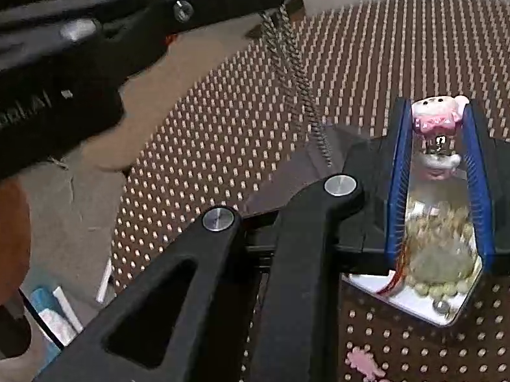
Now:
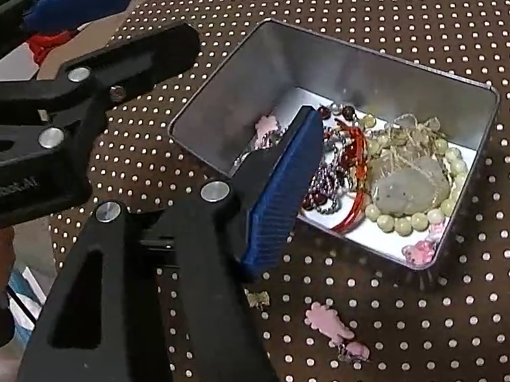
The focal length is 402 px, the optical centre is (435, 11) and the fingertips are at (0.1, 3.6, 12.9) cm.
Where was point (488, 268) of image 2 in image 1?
[500, 328]
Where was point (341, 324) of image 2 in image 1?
[375, 365]
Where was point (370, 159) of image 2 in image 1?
[409, 238]
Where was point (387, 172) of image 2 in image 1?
[422, 248]
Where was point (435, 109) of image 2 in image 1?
[464, 199]
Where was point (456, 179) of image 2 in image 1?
[479, 257]
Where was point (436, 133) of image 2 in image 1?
[465, 219]
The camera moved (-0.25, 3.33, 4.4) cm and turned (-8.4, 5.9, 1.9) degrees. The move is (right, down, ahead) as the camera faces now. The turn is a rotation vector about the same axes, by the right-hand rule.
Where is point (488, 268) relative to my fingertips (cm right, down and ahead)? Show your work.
Same point in image 1: (500, 328)
Lens distortion: too large to triangulate
Estimated depth: about 17.6 cm
Right of the camera: about 2.8 cm
Down from the camera: about 13.4 cm
From the fingertips = (right, down, depth) - fingertips = (2.8, 13.4, 17.6) - (0.1, 3.6, 12.9) = (2.7, 9.8, 4.7) cm
Would closing now pinch that exact spot? no
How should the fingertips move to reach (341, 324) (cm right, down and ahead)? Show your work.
Same point in image 1: (375, 365)
Lens distortion: too large to triangulate
Estimated depth: about 14.5 cm
Right of the camera: about -4.5 cm
Down from the camera: about 15.1 cm
From the fingertips = (right, down, depth) - fingertips = (-4.5, 15.1, 14.5) - (0.1, 3.6, 12.9) = (-4.6, 11.5, 1.6) cm
Would closing now pinch that exact spot? no
